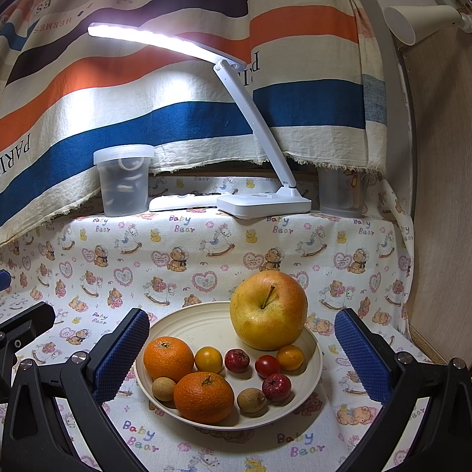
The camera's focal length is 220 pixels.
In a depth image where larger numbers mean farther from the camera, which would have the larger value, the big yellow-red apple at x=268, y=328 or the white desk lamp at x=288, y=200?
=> the white desk lamp
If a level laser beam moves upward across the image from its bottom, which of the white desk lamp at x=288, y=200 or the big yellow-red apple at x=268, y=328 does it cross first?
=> the big yellow-red apple
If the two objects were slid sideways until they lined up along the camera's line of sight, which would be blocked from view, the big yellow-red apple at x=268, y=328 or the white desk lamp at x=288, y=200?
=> the white desk lamp
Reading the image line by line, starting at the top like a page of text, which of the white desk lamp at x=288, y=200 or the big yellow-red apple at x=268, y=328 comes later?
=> the big yellow-red apple
